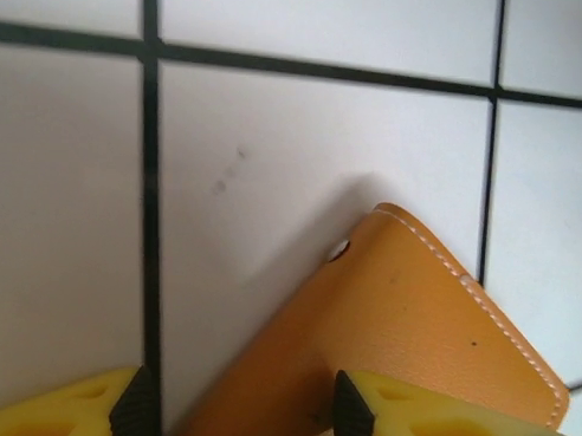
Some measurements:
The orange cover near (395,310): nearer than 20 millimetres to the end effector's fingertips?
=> No.
